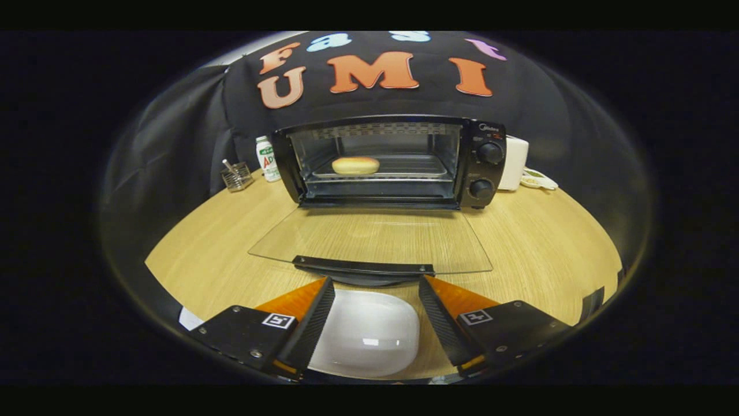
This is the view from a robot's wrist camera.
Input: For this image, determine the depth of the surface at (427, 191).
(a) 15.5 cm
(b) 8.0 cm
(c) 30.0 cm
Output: (c)
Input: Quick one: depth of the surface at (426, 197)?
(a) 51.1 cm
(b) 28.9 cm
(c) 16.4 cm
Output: (b)
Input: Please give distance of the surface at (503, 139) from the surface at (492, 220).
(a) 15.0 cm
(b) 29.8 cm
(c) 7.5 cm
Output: (a)
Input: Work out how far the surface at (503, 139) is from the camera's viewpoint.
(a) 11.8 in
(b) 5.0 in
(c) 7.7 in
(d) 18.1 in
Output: (c)
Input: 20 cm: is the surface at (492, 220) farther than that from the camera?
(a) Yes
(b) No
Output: (a)
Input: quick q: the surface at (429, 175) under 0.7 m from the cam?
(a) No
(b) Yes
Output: (b)
